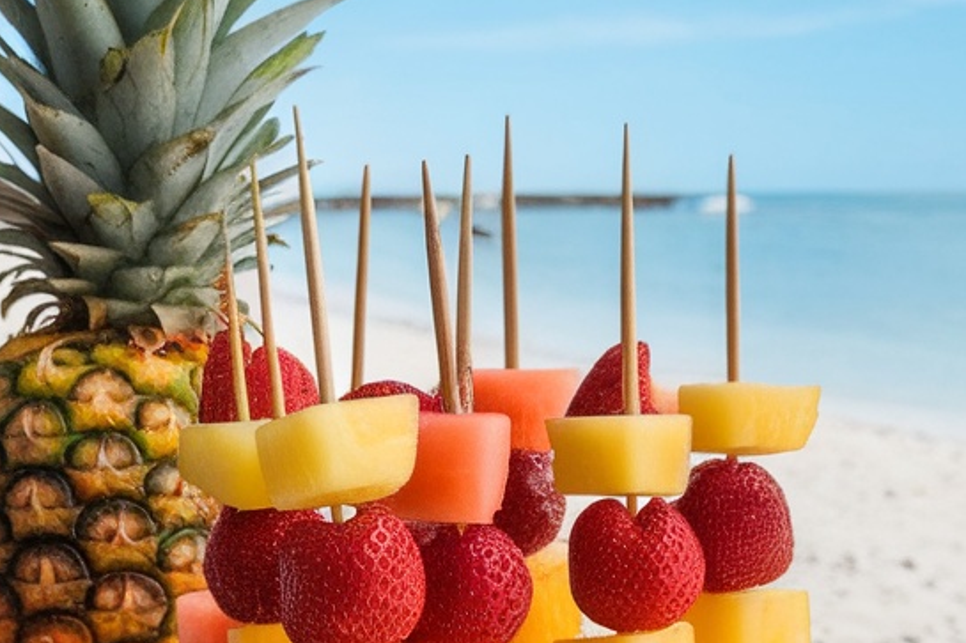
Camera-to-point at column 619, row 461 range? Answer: I'd say 37.0 cm.
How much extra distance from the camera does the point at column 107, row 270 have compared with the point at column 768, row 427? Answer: The point at column 107, row 270 is farther by 24.0 cm.
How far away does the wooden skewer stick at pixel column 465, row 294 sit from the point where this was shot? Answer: The wooden skewer stick at pixel column 465, row 294 sits about 37.1 cm away.
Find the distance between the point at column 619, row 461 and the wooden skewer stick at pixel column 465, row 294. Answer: About 5.1 cm apart.
